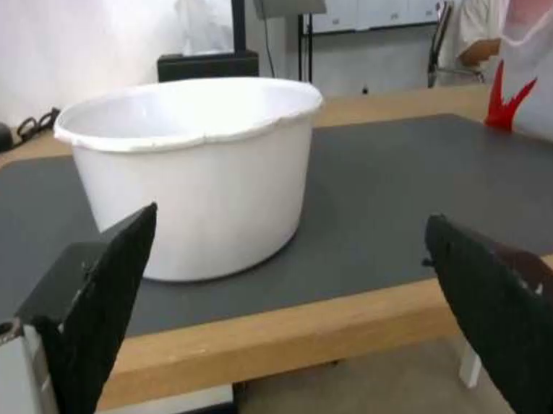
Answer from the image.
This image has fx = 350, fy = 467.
Seen from the camera, the white bowl at <194, 174> lies at a depth of 9 in.
Looking through the camera, point <314, 289> is about 11 in away.
Judging by eye, point <396, 196> is 16 in from the camera.
In terms of distance to the camera, between point <278, 329> and point <370, 45> the larger belongs to point <370, 45>.
Seen from the camera, point <440, 175> lies at a depth of 18 in.
